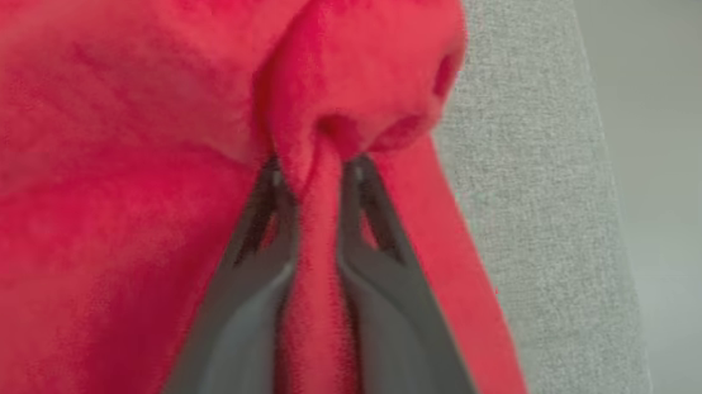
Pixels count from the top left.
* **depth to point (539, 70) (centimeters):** 22.0
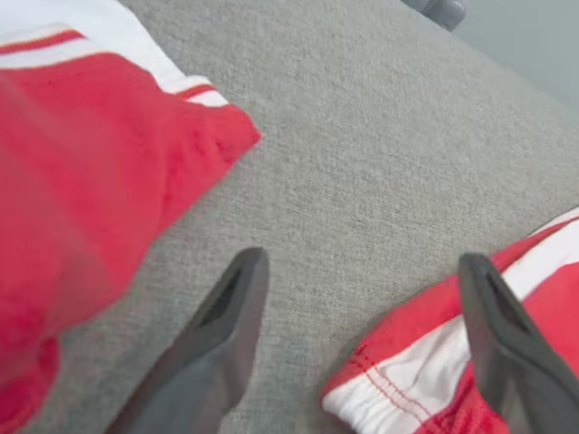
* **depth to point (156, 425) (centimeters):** 6.9
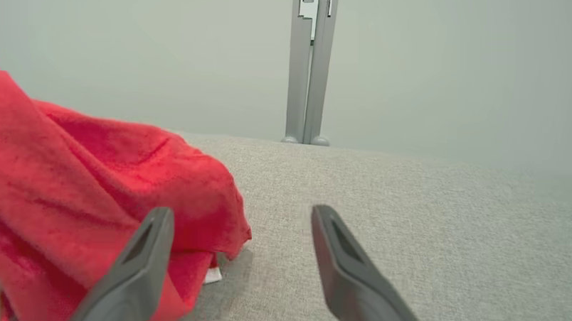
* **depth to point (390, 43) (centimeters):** 61.5
